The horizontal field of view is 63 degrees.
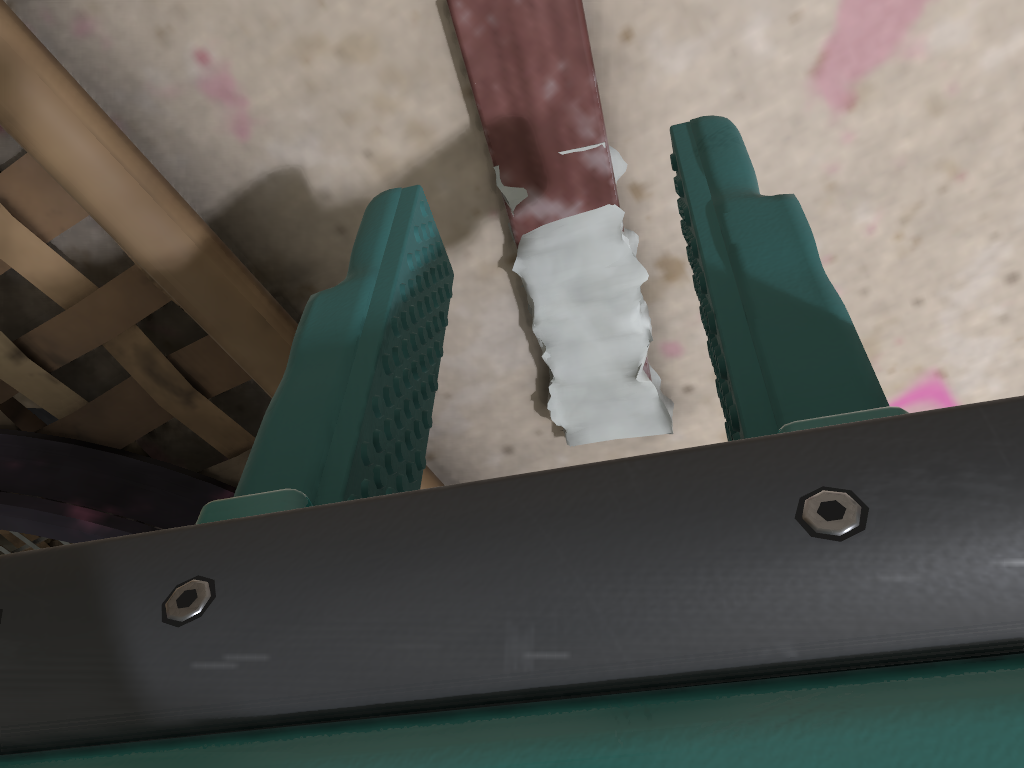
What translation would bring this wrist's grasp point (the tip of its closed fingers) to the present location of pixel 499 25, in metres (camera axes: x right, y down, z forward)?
(-0.010, -0.046, 0.032)

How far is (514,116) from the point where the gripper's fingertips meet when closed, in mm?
54

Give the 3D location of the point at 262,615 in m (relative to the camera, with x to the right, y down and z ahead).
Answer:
(-0.019, 0.018, 0.065)

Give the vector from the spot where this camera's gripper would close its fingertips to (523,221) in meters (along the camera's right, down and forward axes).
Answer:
(-0.005, -0.009, 0.061)

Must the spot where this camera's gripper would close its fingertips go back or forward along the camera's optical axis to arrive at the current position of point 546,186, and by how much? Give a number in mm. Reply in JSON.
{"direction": "forward", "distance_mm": 55}

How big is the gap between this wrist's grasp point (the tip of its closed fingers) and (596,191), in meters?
0.059

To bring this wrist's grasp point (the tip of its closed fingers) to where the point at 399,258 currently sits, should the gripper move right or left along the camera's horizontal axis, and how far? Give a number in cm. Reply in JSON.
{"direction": "left", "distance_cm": 2.5}

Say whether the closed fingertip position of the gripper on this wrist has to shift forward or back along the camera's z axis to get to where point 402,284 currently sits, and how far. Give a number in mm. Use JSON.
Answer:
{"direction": "back", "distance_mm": 23}

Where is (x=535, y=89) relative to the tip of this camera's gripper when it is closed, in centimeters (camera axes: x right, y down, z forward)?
(-0.2, -3.5, 4.1)

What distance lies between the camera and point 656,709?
0.051 m

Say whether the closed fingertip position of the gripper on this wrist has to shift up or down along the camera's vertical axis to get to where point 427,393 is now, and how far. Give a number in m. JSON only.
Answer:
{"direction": "down", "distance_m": 0.033}

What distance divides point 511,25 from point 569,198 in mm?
43

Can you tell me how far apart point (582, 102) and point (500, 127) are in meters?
0.020

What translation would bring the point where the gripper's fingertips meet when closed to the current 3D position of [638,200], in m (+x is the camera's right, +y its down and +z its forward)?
(0.024, -0.014, 0.063)

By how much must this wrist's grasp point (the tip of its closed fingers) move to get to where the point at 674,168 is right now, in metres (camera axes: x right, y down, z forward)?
(0.018, -0.002, -0.016)

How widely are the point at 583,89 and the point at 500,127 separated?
21 mm

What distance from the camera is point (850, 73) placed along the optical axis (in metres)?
0.190

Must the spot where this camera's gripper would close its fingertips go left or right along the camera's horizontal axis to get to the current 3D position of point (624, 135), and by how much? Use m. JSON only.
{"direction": "right", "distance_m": 0.019}

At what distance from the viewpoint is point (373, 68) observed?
0.195 metres

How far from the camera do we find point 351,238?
0.222m
